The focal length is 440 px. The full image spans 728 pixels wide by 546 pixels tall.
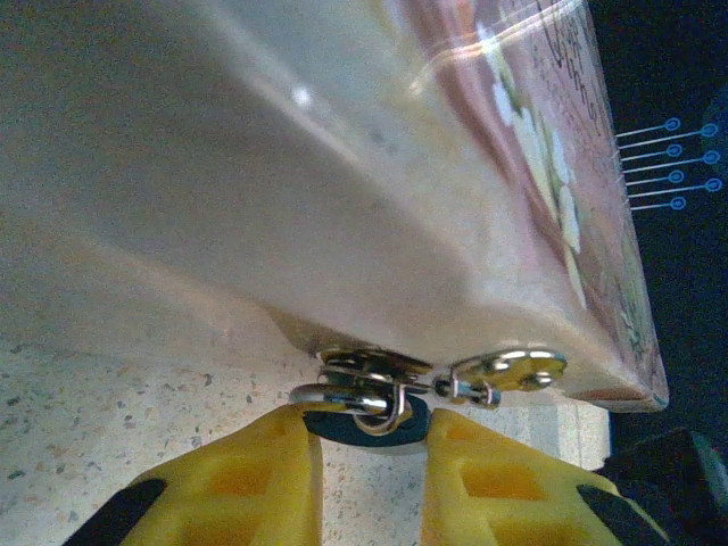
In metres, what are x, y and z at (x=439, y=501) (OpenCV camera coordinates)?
(0.011, 0.034, 0.065)

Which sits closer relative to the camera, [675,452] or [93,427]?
[93,427]

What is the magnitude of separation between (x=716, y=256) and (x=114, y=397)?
0.699 meters

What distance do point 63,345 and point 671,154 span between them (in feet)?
2.399

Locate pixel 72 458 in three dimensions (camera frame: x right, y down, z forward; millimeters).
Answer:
(-70, 45, 105)

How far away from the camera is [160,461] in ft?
0.399

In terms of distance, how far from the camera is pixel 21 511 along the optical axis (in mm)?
97

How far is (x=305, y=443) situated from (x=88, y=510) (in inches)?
2.78

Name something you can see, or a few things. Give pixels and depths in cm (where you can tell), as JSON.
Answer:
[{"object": "tin", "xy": [341, 171]}, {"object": "table", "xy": [91, 421], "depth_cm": 10.9}, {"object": "padlock", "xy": [336, 423], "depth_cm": 8.6}, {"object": "hasp", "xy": [506, 370]}, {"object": "thin silvery shackle", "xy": [375, 402], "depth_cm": 8.1}]

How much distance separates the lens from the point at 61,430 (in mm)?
104

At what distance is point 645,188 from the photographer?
2.053 ft

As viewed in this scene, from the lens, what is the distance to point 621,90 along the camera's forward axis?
2.133 ft

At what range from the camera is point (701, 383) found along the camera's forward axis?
57.6cm

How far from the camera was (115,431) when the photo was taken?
11.3 cm

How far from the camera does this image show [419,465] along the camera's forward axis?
0.222m

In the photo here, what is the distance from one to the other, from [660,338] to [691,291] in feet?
0.242

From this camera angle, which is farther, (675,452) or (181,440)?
(675,452)

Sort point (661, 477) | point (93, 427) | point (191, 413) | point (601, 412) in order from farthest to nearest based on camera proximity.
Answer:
1. point (601, 412)
2. point (661, 477)
3. point (191, 413)
4. point (93, 427)
